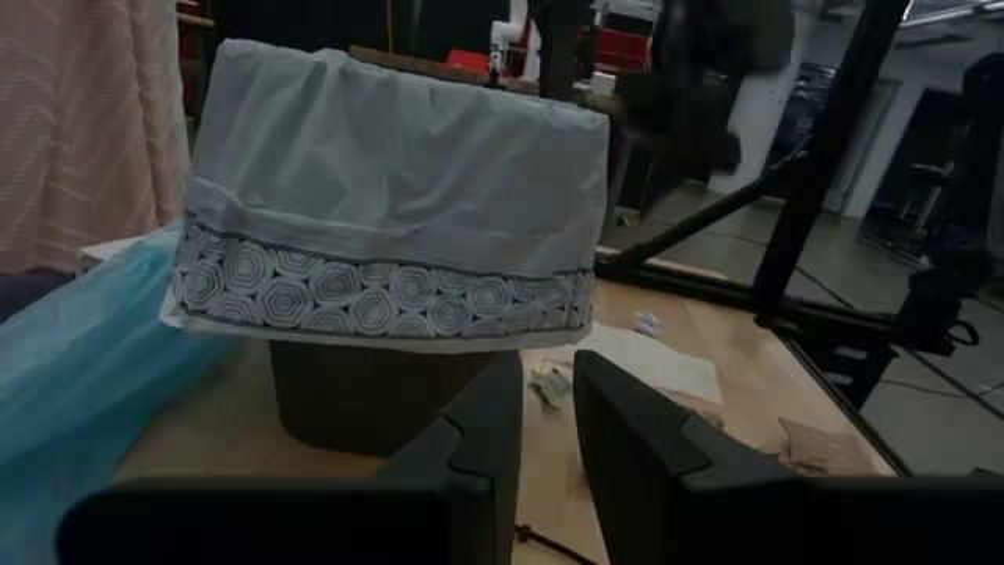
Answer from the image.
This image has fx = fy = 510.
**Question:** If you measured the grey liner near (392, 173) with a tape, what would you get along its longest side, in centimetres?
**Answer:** 19.1 cm

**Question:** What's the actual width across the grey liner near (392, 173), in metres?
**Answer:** 0.125 m

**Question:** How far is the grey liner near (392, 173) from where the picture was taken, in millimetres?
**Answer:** 232 mm

